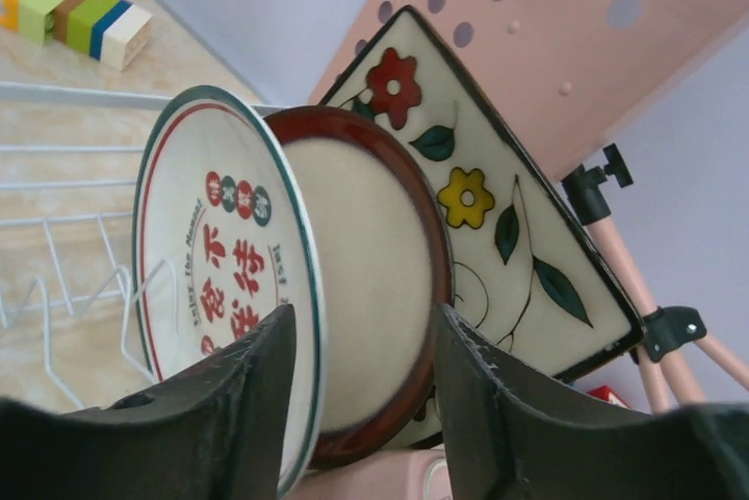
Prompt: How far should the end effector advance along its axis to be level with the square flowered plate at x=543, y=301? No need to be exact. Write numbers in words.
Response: Four centimetres

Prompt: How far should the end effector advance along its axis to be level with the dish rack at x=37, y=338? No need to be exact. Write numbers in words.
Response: Five centimetres

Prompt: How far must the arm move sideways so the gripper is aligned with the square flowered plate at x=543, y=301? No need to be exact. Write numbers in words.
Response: Right by eight centimetres

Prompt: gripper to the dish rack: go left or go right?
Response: Left

